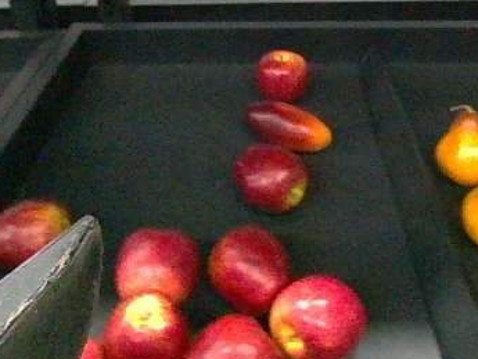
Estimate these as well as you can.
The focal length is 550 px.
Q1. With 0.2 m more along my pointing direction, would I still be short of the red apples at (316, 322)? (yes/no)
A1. Yes.

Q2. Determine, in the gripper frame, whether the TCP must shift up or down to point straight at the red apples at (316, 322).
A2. Down.

